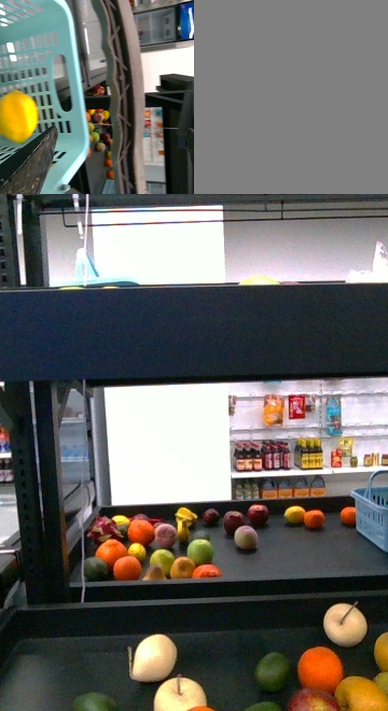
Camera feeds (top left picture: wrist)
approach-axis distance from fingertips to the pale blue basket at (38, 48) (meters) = 0.243
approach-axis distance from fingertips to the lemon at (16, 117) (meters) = 0.148
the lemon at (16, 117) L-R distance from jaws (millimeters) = left 166
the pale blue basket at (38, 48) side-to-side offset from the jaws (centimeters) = left 14.2
